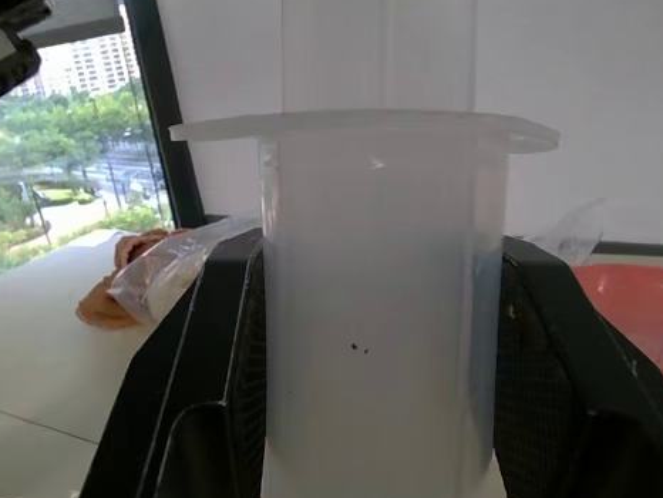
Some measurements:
How far does the camera sit from the spot at pixel (188, 296) (centimetres)? Roughly is fine.
8
The spot at pixel (188, 296) is how far from the spot at pixel (356, 97) (centimetres)? Roughly is fine.
4
What depth would a depth sensor at the camera report for the spot at pixel (298, 148) (centimetres)? Roughly is fine.
8
depth of the spot at pixel (438, 431)
Use centimetres. Roughly is fine.
8
